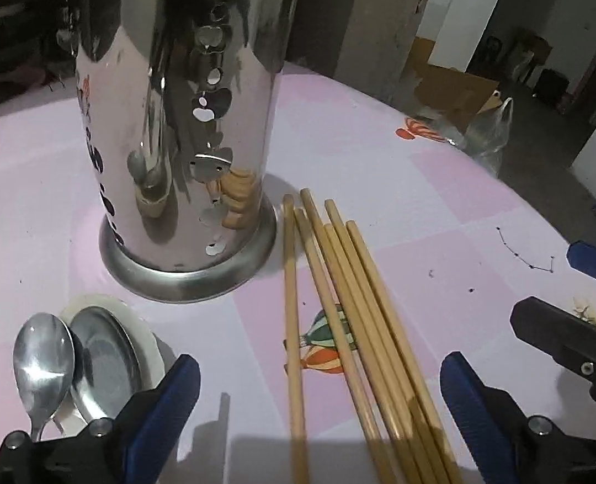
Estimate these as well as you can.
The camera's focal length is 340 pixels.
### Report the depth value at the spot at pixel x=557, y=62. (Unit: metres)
2.886 metres.

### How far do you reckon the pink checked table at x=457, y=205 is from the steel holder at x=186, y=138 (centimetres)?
25.0 centimetres.

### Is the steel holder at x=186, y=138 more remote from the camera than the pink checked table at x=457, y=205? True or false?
False.

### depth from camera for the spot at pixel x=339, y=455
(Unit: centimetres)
13.9 centimetres.

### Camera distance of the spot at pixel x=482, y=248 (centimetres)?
25.4 centimetres.

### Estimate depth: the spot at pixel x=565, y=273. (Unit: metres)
0.248 metres.

